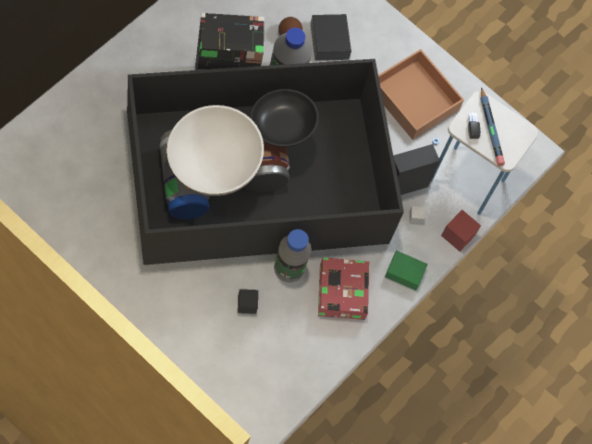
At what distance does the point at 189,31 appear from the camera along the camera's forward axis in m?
2.323

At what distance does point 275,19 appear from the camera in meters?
2.351

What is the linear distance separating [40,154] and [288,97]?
1.283 ft

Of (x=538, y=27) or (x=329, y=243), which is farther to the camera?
(x=538, y=27)

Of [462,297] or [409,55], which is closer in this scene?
[409,55]

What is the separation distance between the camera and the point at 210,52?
7.019 feet

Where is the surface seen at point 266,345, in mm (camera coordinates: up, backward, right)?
(-183, -2121, -43)

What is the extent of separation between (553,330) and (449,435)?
1.055 ft

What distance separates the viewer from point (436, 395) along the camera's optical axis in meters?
2.841

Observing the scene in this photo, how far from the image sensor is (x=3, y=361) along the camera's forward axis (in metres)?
2.345

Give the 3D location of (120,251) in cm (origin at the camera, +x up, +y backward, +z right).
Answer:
(-4.4, -215.4, -26.4)

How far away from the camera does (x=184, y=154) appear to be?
2.146 m

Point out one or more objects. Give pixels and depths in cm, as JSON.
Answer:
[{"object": "cube", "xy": [461, 230], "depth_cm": 219.2}, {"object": "box", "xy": [330, 37], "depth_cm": 231.8}]

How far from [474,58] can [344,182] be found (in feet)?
3.368

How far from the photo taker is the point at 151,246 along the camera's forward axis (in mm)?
2087

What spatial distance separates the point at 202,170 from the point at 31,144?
10.87 inches

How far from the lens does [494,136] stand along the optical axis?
2099 millimetres

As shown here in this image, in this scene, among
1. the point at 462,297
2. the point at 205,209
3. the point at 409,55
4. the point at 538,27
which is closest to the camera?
the point at 205,209
